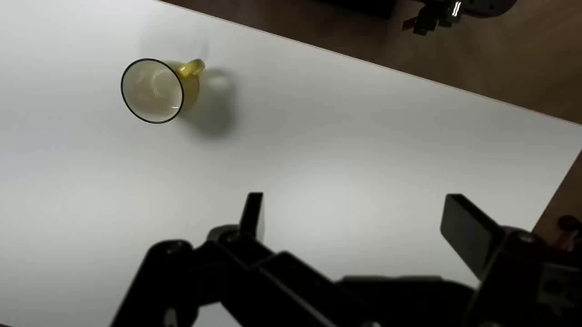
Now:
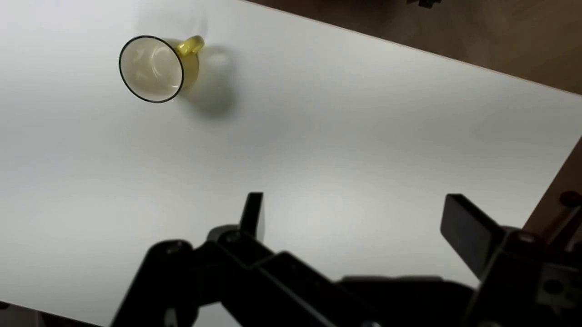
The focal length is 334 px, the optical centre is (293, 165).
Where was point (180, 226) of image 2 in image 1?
hidden
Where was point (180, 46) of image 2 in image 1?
[181, 69]
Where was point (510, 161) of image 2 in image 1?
[503, 184]
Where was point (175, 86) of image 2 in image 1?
[175, 107]
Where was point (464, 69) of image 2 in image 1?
[456, 93]
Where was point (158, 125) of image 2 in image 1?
[158, 144]
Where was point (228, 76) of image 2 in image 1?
[227, 98]
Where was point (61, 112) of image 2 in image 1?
[62, 130]
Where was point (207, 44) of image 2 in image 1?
[208, 67]
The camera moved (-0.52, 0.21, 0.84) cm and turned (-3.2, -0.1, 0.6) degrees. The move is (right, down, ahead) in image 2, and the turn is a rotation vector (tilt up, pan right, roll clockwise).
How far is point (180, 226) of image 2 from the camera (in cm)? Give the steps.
Match in image 1: hidden, so can't triangulate
Depth by eye ≈ 70.5 cm
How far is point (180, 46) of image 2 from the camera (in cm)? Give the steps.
Match in image 1: (181, 69)
Lens distortion: small
Without the rotation = (181, 69) rotated by (3.2, 0.1, -0.6) degrees = (179, 50)
Shift in y = 50 - 46 = 4 px, too small to triangulate
Depth by eye ≈ 49.1 cm
